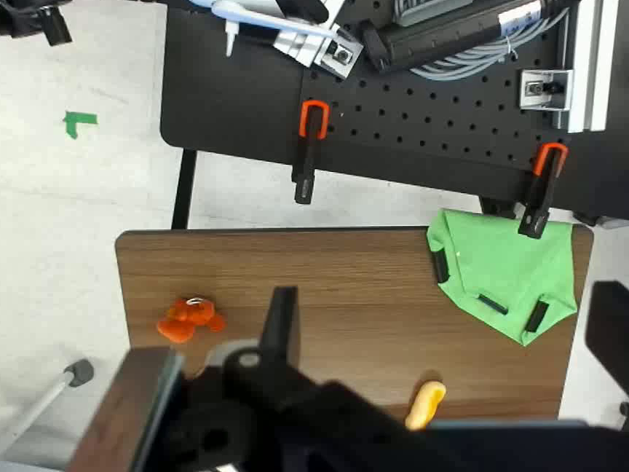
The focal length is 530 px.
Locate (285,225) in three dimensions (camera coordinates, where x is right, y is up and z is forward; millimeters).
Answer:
(-75, 28, 1440)

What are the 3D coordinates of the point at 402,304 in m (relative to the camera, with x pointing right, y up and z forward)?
(0.120, -0.093, 0.722)

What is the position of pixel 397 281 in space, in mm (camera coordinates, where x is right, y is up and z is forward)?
(113, -61, 711)

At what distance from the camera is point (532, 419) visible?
78.7cm

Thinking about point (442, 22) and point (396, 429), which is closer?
point (396, 429)

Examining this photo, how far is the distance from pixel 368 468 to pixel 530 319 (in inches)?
28.57

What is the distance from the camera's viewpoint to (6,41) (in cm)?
125.2

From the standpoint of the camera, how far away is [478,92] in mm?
583

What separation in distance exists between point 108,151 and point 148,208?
0.556 ft

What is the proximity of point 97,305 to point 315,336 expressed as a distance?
985 mm

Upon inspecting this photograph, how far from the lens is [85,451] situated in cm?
8.9

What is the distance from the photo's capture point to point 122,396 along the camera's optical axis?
0.336ft

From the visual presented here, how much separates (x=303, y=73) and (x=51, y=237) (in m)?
1.113

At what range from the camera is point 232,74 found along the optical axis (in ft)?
1.885

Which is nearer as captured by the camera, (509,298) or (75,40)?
(509,298)

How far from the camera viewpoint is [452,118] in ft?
1.939

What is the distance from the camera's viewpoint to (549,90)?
0.577m

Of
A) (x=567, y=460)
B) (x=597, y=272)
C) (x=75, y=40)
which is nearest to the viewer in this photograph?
(x=567, y=460)

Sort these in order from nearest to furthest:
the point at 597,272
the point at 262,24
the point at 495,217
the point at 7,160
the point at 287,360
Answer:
1. the point at 287,360
2. the point at 262,24
3. the point at 495,217
4. the point at 7,160
5. the point at 597,272

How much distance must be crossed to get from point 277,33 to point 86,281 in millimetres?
1153

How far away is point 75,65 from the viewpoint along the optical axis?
1281 millimetres

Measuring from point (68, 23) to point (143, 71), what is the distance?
0.174m

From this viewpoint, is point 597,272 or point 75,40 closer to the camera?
point 75,40
